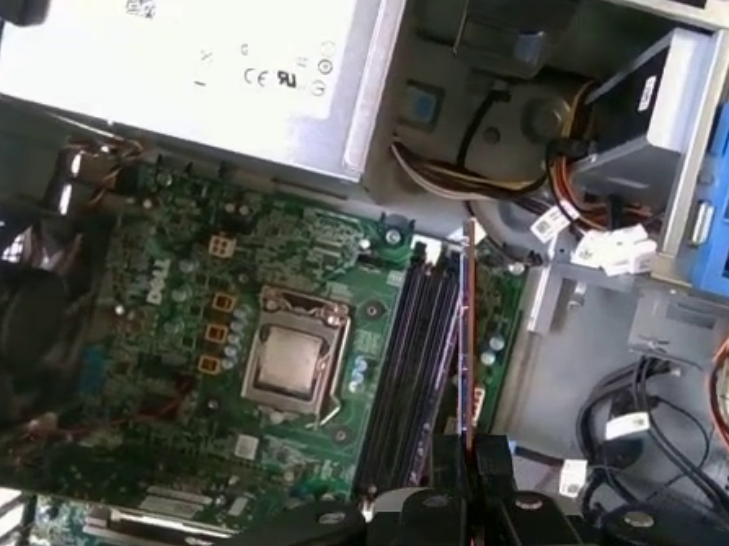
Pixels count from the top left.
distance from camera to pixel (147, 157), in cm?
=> Around 37.6 centimetres
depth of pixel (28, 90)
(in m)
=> Around 0.228 metres
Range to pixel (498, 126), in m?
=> Around 0.369 metres
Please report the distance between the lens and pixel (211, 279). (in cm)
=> Around 37.3 centimetres
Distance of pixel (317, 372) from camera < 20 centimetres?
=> No
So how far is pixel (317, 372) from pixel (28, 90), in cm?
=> Around 20.2 centimetres
